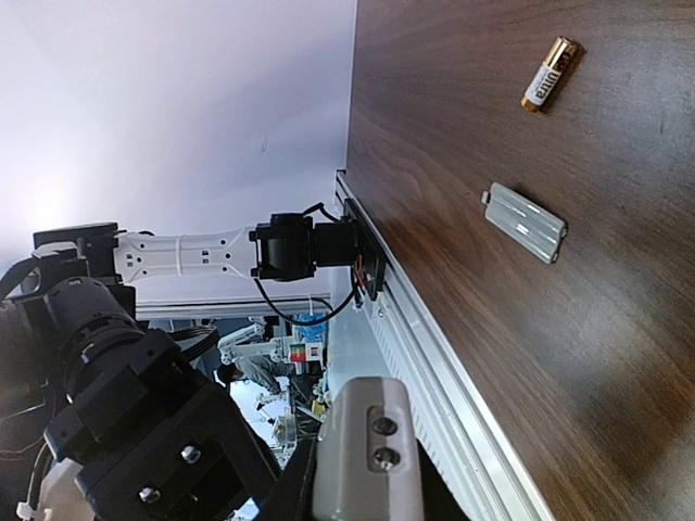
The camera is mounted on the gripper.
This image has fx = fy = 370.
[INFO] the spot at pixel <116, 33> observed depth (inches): 18.1
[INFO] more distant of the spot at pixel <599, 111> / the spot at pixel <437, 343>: spot at pixel <437, 343>
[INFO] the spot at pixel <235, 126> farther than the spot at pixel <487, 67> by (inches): 15.3
